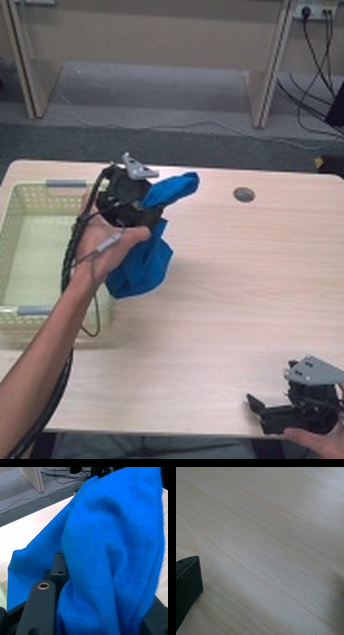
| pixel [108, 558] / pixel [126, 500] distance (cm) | 3 |
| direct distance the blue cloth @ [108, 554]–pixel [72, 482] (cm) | 198 |
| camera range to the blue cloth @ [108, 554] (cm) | 7 |
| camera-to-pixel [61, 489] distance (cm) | 176 |
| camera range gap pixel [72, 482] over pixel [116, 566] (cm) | 178 |
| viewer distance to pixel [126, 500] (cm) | 8 |
